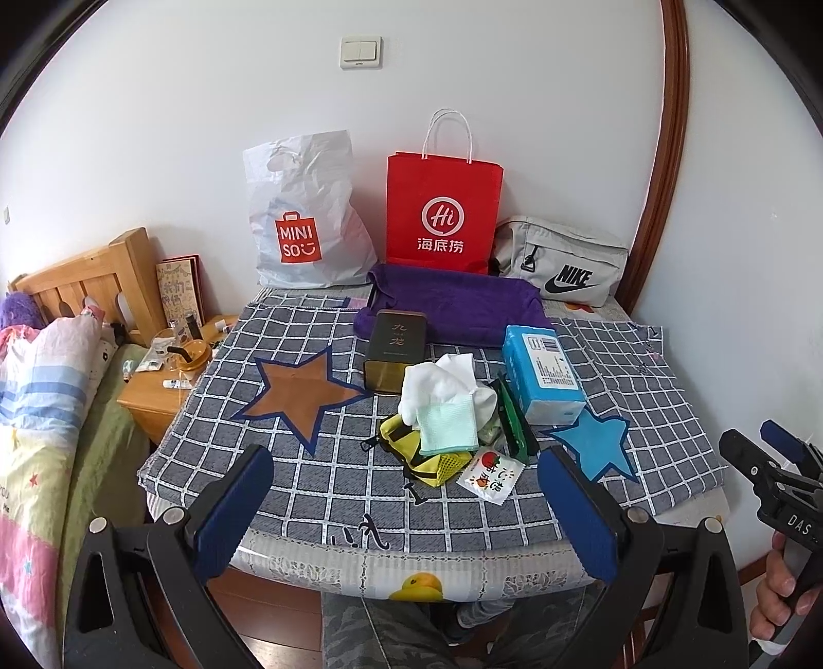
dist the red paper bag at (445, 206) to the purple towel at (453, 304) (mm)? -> 199 millimeters
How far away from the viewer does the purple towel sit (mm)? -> 621 millimeters
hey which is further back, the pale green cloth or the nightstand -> the nightstand
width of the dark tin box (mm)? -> 77 millimeters
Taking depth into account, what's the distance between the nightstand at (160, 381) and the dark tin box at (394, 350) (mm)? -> 646 millimeters
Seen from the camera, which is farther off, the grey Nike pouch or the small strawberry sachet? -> the grey Nike pouch
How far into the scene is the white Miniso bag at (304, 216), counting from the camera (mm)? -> 500 millimeters
